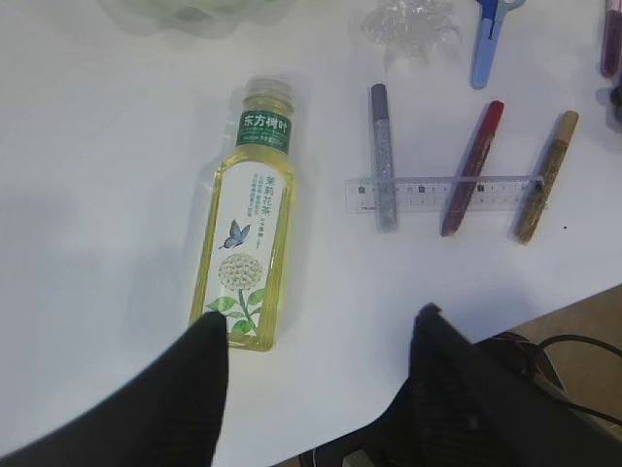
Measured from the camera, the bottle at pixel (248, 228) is 32 cm away.
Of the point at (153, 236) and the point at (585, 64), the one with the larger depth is the point at (585, 64).
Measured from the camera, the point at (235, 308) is 31 cm away.
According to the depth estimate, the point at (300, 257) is 39 cm from the camera.
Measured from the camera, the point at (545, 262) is 40 cm away.
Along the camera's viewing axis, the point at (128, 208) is 38 cm out.
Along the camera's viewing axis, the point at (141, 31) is 42 cm out.
